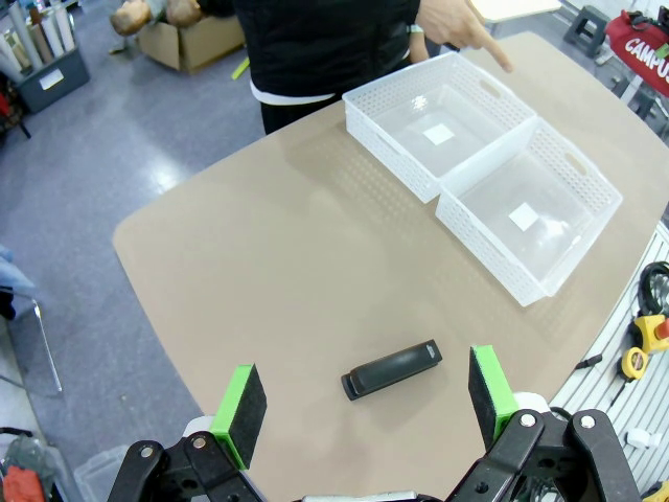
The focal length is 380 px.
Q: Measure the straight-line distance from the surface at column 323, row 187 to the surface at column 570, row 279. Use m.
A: ~0.419 m
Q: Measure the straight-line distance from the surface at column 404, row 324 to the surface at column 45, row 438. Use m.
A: ~1.582 m
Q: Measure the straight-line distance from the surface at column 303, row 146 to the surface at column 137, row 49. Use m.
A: ~2.558 m
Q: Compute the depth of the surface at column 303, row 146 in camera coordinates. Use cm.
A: Close to 60.7 cm.
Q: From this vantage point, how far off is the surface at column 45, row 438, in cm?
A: It's roughly 110.4 cm from the lens.
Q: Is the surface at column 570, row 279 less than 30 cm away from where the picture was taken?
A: No.
